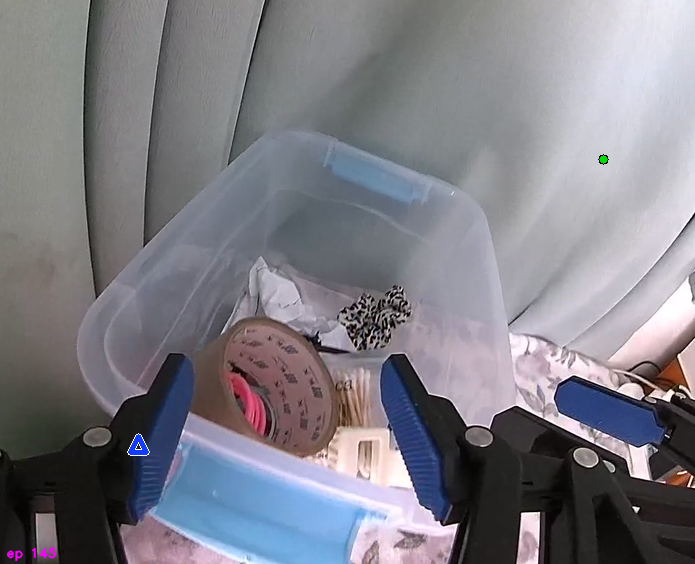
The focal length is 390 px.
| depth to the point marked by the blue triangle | 0.07m |
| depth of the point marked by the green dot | 0.29m |
